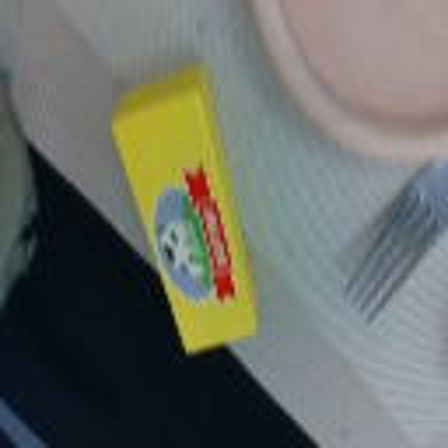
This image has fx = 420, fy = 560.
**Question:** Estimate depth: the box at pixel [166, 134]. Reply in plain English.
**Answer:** Maybe 160 millimeters.

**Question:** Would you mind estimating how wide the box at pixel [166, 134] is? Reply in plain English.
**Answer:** It measures about 37 millimeters.

